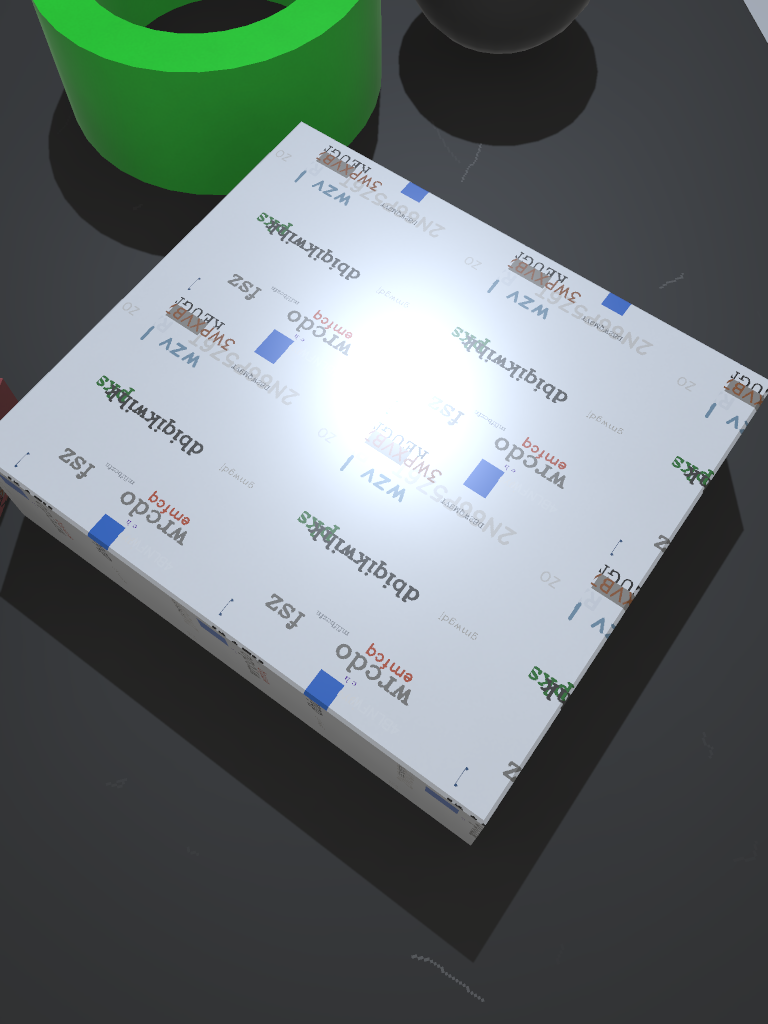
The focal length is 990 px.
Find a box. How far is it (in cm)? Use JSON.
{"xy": [379, 464], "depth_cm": 23.2}
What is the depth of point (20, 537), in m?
0.267
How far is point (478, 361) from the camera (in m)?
0.243
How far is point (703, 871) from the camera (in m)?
0.231
